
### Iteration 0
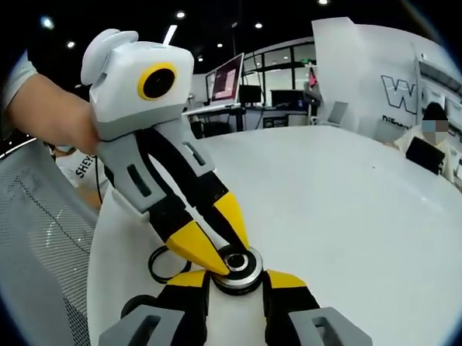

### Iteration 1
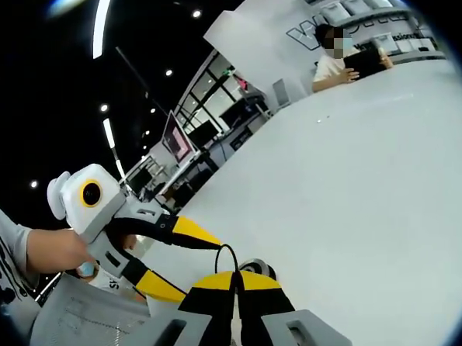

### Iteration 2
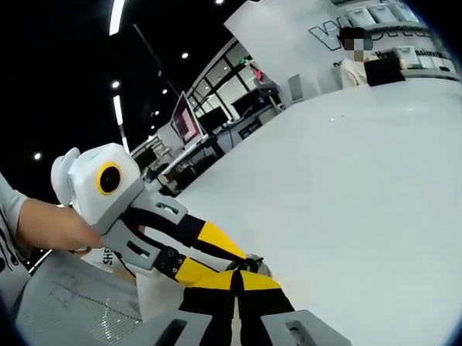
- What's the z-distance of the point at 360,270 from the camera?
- 7.6 cm, roughly.
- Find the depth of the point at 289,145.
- I'd estimate 36.5 cm.
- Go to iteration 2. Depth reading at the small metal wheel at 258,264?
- The camera is 12.0 cm from the small metal wheel at 258,264.
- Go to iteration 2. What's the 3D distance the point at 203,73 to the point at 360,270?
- Approximately 367.1 cm.
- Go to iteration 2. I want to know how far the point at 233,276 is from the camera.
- It's roughly 8.7 cm from the lens.
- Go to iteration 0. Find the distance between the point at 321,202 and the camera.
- 19.6 cm, roughly.
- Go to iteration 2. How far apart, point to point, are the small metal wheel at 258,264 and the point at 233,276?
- About 4.1 cm, straight-line.
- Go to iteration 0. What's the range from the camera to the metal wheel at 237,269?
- About 10.5 cm.
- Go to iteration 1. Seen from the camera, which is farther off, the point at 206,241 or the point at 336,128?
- I'd go with the point at 336,128.
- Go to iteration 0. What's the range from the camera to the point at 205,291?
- Roughly 7.5 cm.
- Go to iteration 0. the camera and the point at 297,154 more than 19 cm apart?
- Yep
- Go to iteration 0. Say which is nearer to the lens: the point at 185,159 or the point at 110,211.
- Closer: the point at 185,159
